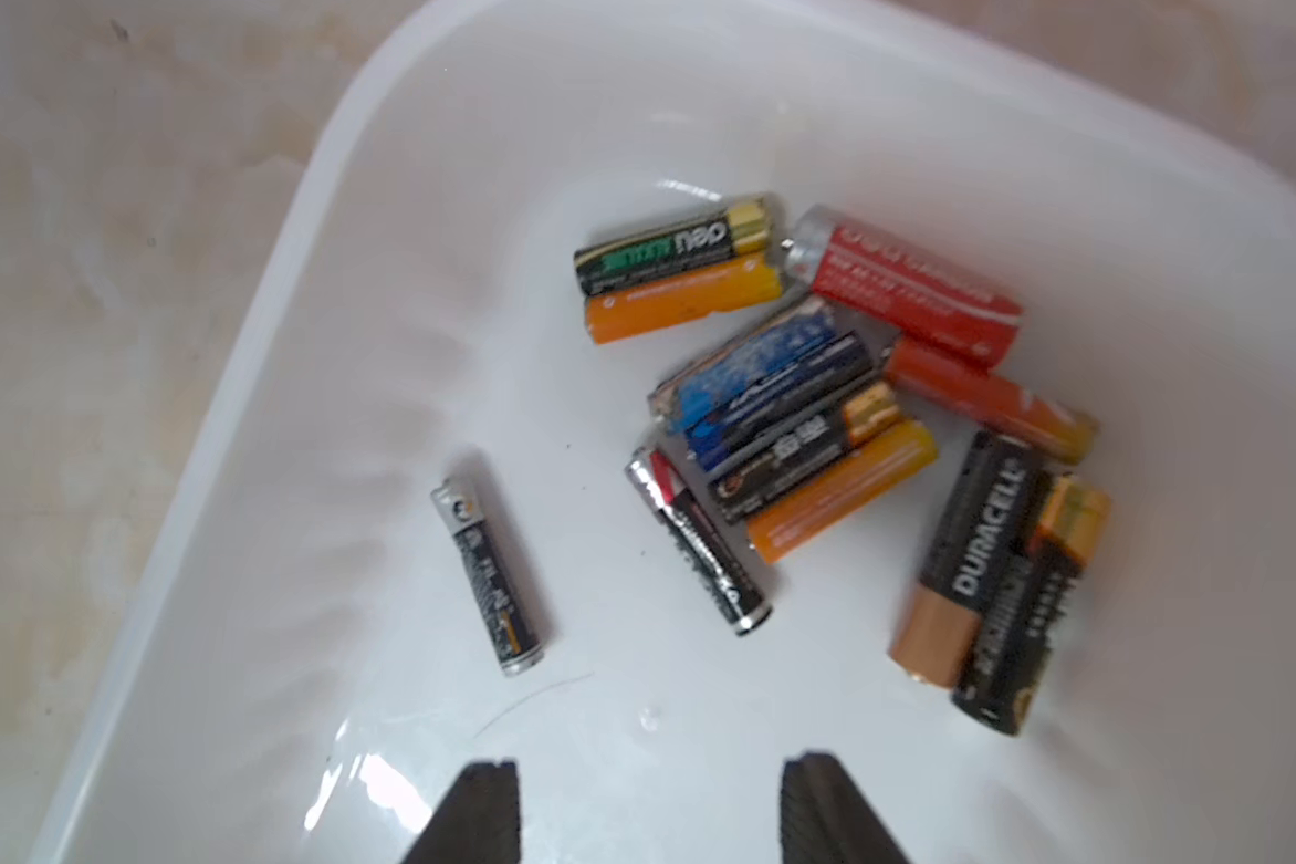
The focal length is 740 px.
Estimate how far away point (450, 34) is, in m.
0.121
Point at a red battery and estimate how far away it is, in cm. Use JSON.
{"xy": [858, 264], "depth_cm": 15.7}
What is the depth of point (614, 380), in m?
0.174
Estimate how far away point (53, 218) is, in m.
0.198
